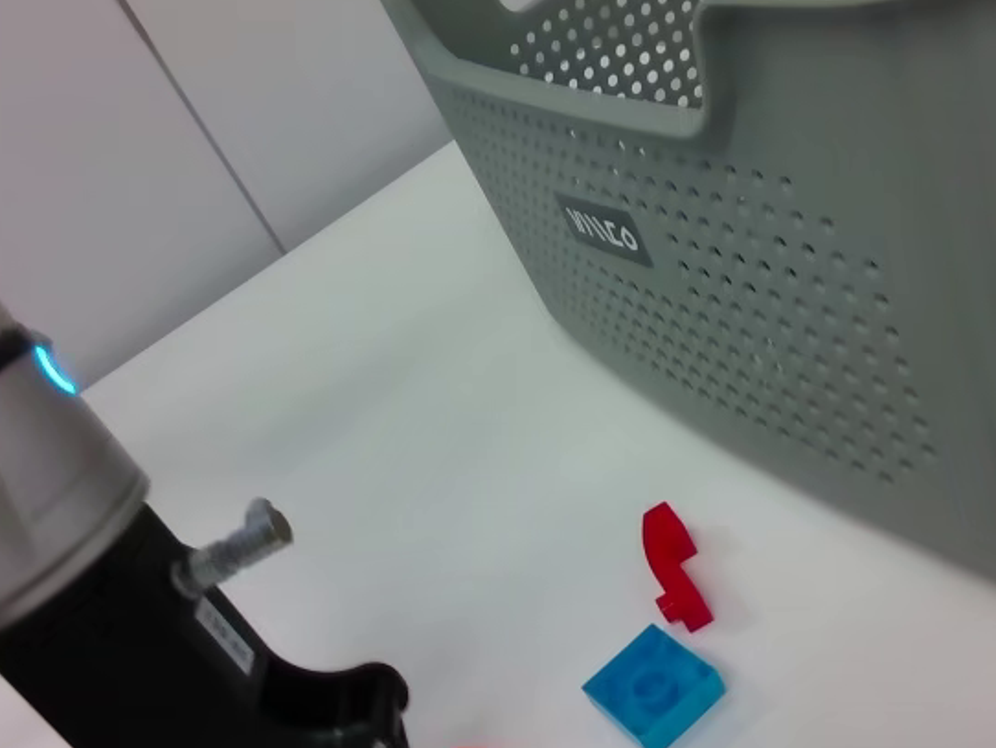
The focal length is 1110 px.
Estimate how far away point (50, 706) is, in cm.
26.8
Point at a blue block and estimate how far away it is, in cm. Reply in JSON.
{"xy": [653, 686], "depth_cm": 34.5}
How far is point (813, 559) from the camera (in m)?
0.367
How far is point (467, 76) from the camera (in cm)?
40.0
